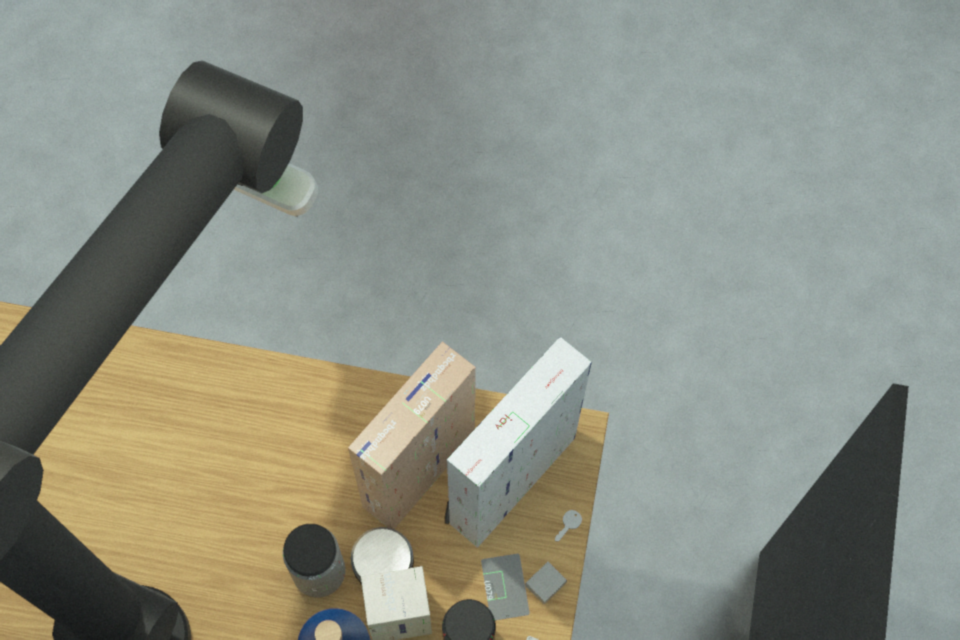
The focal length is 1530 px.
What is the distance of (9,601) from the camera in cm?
208.0

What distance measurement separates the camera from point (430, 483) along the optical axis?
212.8cm

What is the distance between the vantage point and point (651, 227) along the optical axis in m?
3.019

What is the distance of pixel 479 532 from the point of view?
2.040 meters

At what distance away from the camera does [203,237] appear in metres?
3.003

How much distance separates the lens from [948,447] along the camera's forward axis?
2.857 m

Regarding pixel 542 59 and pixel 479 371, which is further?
pixel 542 59

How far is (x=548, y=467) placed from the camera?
215.1 centimetres

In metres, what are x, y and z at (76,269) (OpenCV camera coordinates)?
(-0.381, -0.048, 1.441)

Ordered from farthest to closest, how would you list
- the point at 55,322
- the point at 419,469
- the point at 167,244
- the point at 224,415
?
the point at 224,415 > the point at 419,469 > the point at 167,244 > the point at 55,322

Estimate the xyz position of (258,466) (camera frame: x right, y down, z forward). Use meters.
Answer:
(-0.312, 0.206, 2.153)

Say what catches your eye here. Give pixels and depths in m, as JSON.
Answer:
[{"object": "can", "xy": [381, 552], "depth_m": 2.074}, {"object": "card", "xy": [505, 586], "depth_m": 2.093}]

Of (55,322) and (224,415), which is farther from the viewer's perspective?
(224,415)

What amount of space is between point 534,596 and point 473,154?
1220mm

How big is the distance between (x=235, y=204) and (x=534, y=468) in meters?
1.200

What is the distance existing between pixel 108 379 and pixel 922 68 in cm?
184.0

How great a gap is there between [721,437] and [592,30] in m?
0.911

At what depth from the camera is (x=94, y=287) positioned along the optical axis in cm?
142.6
